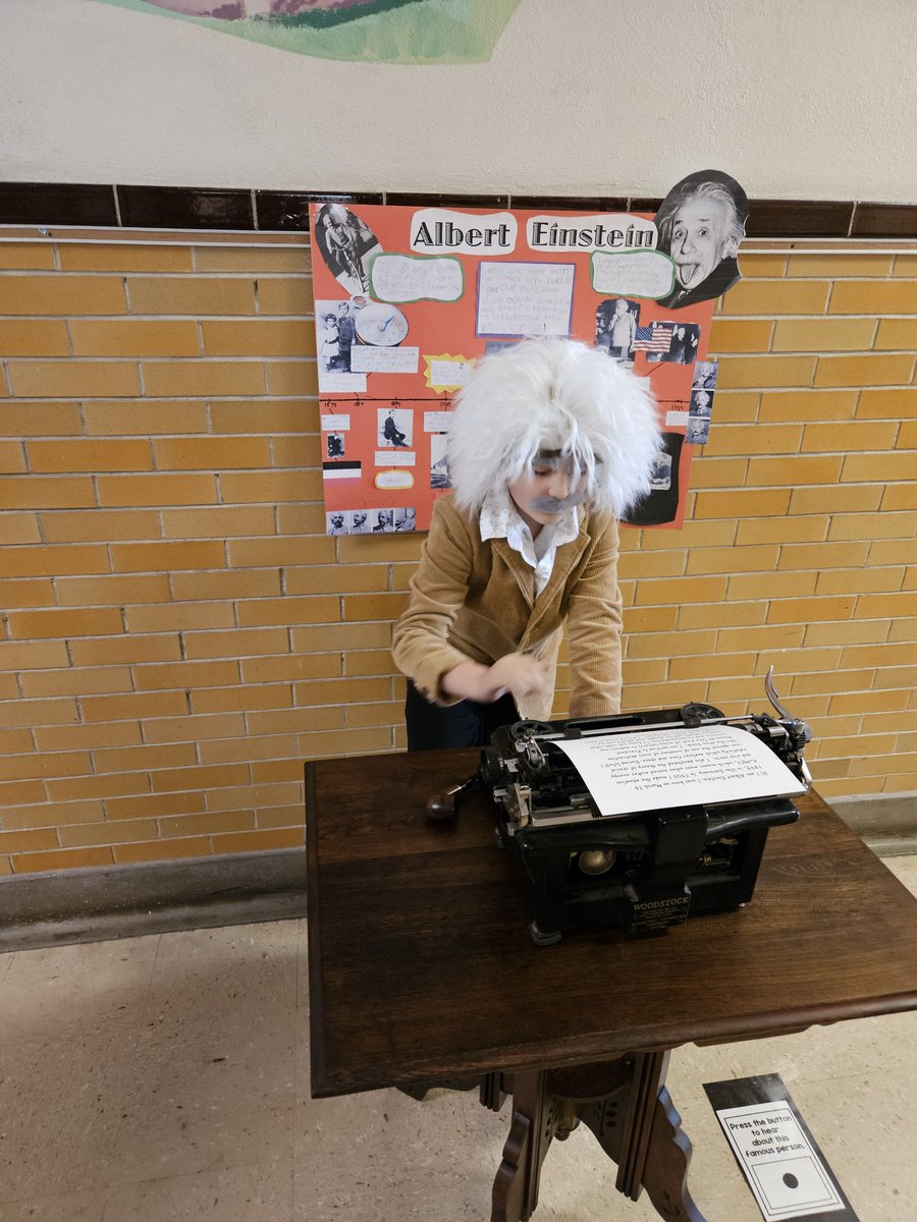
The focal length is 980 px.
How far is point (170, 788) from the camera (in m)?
1.816
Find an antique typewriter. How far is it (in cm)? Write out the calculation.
Position in the image: (637, 837)
Edges: (428, 804), (809, 778)
Apparent span = √((809 − 428)² + (804 − 778)²) = 382 px
Actual span ≈ 41.5 cm
Distance from the camera = focal length × actual span ÷ apparent span = 980 × 41.5 ÷ 382 = 106.5 cm
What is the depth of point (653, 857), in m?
1.039
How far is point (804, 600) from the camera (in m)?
1.890
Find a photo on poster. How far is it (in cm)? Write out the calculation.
Position in the image: (702, 236)
Edges: (691, 304), (710, 170)
Apparent span = √((710 − 691)² + (304 − 170)²) = 135 px
Actual span ≈ 21.7 cm
Distance from the camera = focal length × actual span ÷ apparent span = 980 × 21.7 ÷ 135 = 157.5 cm
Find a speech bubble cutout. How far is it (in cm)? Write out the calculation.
Position in the image: (416, 277)
Edges: (369, 276), (464, 280)
Apparent span = √((464 − 369)² + (280 − 276)²) = 95 px
Actual span ≈ 14.7 cm
Distance from the camera = focal length × actual span ÷ apparent span = 980 × 14.7 ÷ 95 = 151.6 cm
